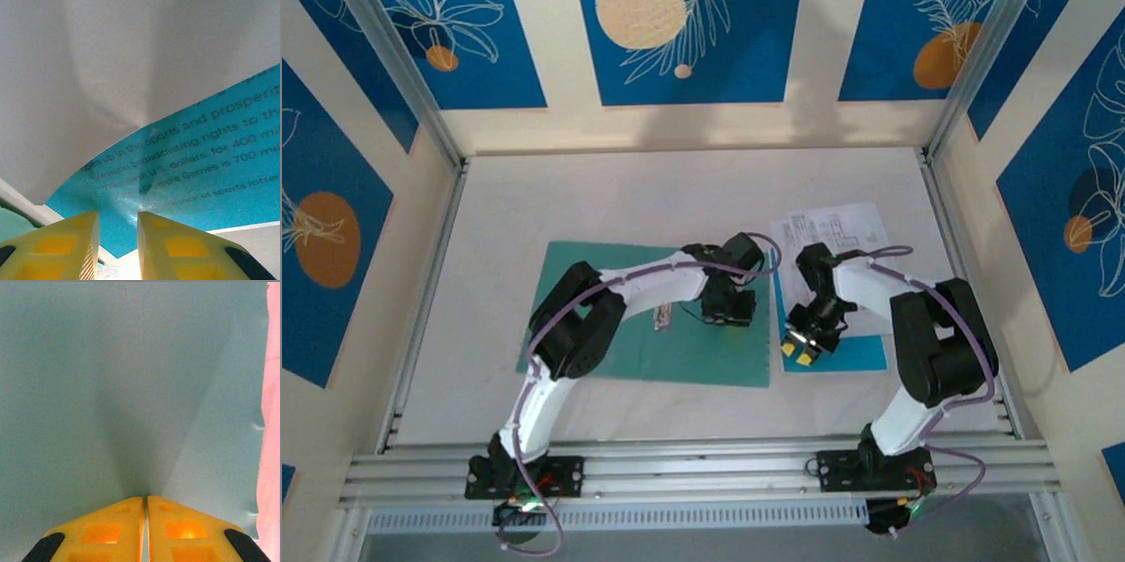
Prompt: Move the jaws to point at the blue sheet at (233, 151): how far each way?
Response: Right by 3.2 centimeters; up by 4.0 centimeters.

Prompt: In the eye-in-hand camera, how far vertically is the curling white sheet at (47, 87) from the gripper's approach line?
Response: Up by 5.9 centimeters.

Prompt: Please report the left/right offset of the curling white sheet at (47, 87) from the gripper.
Response: Left by 1.8 centimeters.

